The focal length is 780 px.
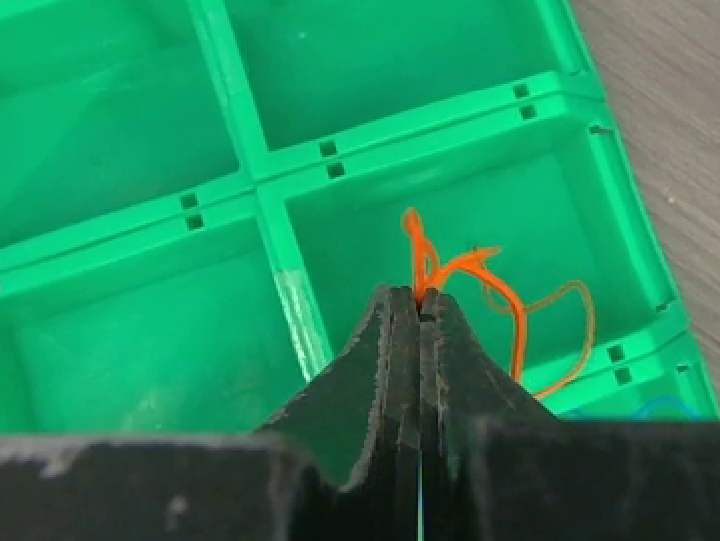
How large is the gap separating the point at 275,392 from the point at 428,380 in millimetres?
313

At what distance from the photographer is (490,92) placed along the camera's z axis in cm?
33.6

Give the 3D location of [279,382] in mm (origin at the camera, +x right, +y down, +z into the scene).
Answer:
(-40, 56, 406)

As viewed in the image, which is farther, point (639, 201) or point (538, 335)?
point (538, 335)

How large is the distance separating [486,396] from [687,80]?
0.380 m

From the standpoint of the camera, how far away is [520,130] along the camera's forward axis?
341mm

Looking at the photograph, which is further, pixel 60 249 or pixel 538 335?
pixel 538 335

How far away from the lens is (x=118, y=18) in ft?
1.249

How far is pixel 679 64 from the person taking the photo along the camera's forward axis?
1.359 feet

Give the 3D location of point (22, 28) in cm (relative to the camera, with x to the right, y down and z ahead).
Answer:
(-15.5, -11.2, 36.7)

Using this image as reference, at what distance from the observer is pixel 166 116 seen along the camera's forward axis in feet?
1.387

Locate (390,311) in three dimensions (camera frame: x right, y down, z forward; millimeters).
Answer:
(5, 7, 134)

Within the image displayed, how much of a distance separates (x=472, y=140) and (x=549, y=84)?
0.044 metres

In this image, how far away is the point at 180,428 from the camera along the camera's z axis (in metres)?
0.407

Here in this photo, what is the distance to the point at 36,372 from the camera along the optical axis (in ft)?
1.355

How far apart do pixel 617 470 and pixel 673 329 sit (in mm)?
345

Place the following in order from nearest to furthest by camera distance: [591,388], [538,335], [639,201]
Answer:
[591,388]
[639,201]
[538,335]

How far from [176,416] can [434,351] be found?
31.9 cm

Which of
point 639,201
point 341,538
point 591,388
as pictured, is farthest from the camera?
point 639,201

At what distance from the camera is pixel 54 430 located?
410 mm

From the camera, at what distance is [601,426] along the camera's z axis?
0.035 m

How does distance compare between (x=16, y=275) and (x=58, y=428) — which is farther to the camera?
(x=58, y=428)

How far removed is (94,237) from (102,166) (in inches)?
3.74
